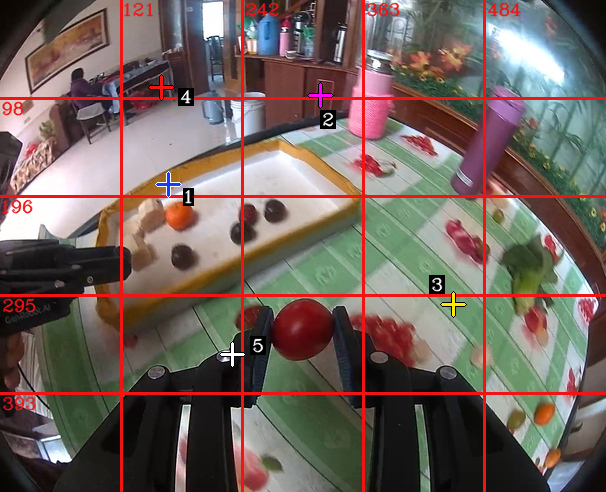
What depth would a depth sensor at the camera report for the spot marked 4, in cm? 274.9 cm
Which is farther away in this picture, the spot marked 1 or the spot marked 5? the spot marked 1
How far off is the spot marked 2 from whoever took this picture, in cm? 119.7 cm
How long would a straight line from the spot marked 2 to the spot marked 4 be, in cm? 355.4 cm
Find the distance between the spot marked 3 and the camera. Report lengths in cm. 22.2 cm
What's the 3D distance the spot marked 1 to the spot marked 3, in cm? 39.7 cm
